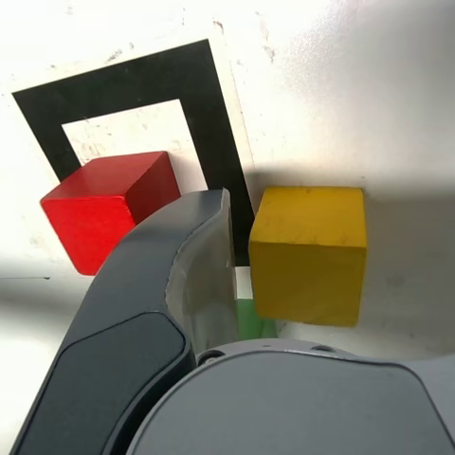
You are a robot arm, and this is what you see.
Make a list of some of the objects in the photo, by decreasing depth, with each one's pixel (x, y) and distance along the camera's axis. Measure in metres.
1. red cube: [91, 210], 0.141 m
2. yellow cube: [308, 246], 0.123 m

